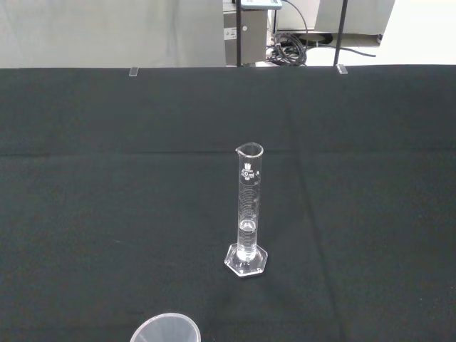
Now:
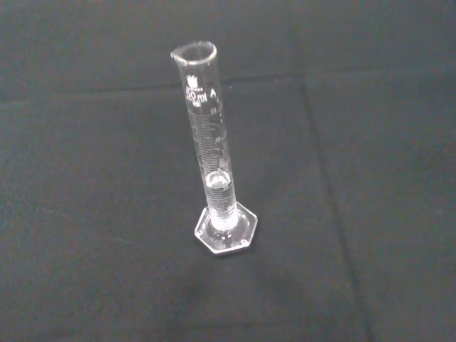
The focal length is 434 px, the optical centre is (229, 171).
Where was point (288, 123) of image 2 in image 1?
[287, 188]
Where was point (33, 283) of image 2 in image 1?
[111, 290]
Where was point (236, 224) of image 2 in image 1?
[254, 257]
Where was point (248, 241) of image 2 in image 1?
[261, 269]
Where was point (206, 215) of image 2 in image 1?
[232, 250]
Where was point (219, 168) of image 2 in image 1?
[252, 218]
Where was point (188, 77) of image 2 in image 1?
[245, 163]
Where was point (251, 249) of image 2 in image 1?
[263, 274]
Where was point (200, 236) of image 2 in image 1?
[228, 264]
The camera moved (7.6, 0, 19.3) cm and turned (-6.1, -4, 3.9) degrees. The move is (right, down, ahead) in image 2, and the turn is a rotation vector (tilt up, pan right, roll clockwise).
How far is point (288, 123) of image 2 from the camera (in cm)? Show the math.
In image 1: (287, 188)
Lens distortion: small
Corrected for the turn = (287, 188) rotated by (6.1, 4, -3.9) degrees = (318, 137)
Parallax in x = 318 - 288 = 30 px
Pixels from centre = 318 - 229 = 89 px
Depth = (focal length * move right - pixels from centre * move ahead) / parallax = (434 * 7.6 - 89 * 19.3) / 30 = (3298.4 - 1717.7) / 30 = 1580.7 / 30 = 52.7 cm
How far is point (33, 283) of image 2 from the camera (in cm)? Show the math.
In image 1: (111, 290)
Lens distortion: small
Corrected for the turn = (111, 290) rotated by (6.1, 4, -3.9) degrees = (152, 247)
Parallax in x = 152 - 33 = 119 px
Pixels from centre = 152 - 229 = -77 px
Depth = (focal length * move right - pixels from centre * move ahead) / parallax = (434 * 7.6 - (-77) * 19.3) / 119 = (3298.4 - (-1486.1)) / 119 = 4784.5 / 119 = 40.2 cm
